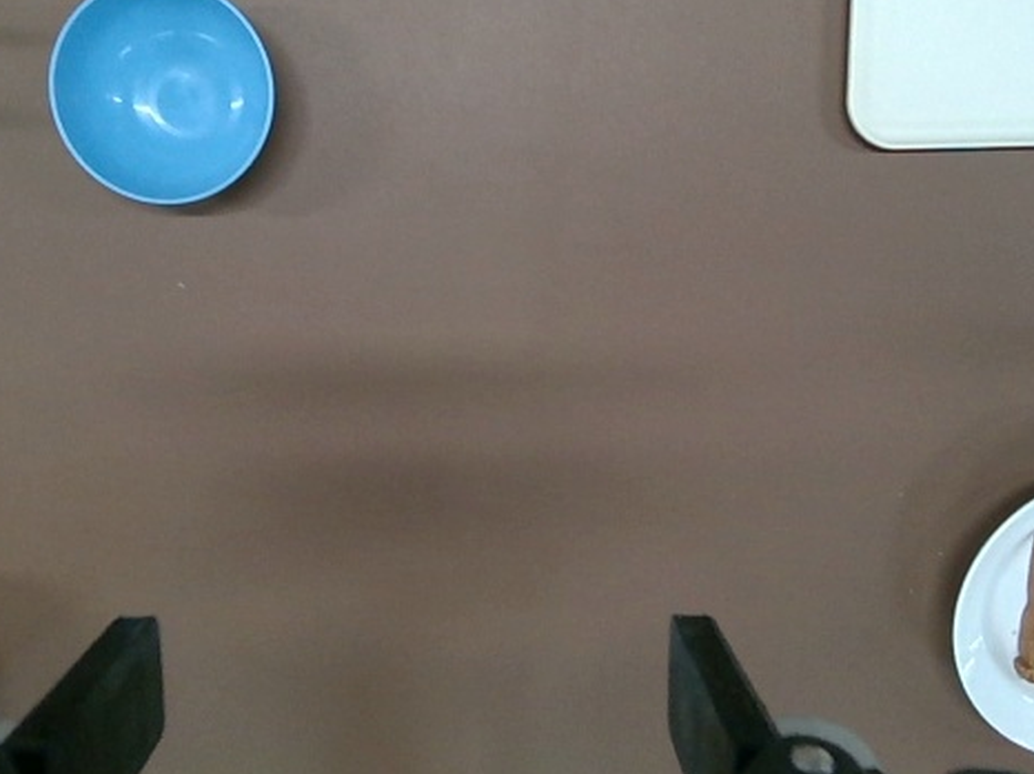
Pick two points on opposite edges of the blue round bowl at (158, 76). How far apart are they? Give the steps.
Real span ≈ 13.6 cm
Edge pixels: (49, 89), (274, 89)
Span in the image = 274 − 49 = 225 px
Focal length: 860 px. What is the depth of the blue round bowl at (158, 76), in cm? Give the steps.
Distance = focal length × real span ÷ span in the image = 860 × 13.6 ÷ 225 = 52.0 cm
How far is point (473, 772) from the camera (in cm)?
64.5
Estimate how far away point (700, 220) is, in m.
0.584
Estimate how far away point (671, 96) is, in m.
0.571
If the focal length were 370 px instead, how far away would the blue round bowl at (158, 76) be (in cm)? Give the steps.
Distance = focal length × real span ÷ span in the image = 370 × 13.6 ÷ 225 = 22.4 cm
